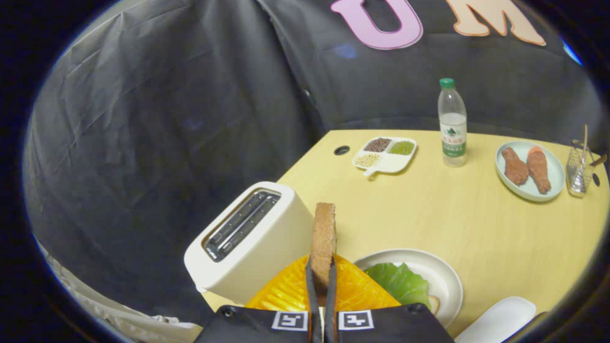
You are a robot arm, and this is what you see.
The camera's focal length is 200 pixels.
The photo places the leafy greens at (x=400, y=282) at a depth of 221 mm.
The table at (x=478, y=220) sits 254 mm from the camera.
Judging by eye, the divided dish at (x=386, y=156) is 499 mm from the camera.
Measured from the camera, the orange ribbed tray at (x=294, y=290) is 88 mm away.
